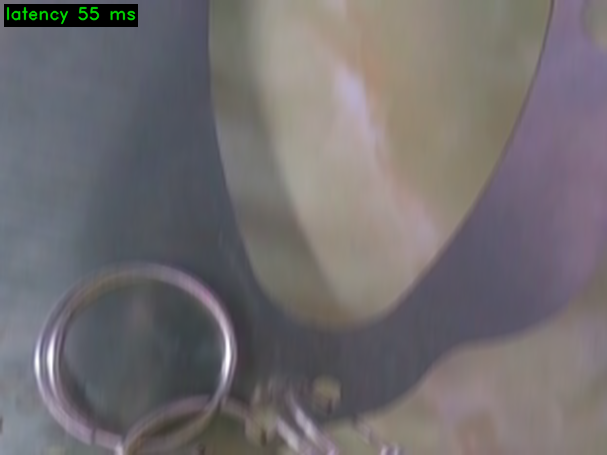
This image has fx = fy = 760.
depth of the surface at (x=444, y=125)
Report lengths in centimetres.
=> 13.1 cm
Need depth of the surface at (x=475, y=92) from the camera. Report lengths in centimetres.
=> 13.2 cm
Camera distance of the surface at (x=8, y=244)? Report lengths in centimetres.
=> 11.7 cm
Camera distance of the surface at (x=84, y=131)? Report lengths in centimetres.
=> 12.0 cm
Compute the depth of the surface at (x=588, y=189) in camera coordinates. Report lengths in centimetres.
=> 13.5 cm
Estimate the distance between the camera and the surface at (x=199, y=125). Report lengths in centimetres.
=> 12.4 cm
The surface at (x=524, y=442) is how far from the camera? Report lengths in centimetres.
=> 13.1 cm
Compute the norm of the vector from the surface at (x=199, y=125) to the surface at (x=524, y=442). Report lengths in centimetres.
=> 7.8 cm
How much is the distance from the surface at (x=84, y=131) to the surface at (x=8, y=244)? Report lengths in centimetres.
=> 2.0 cm
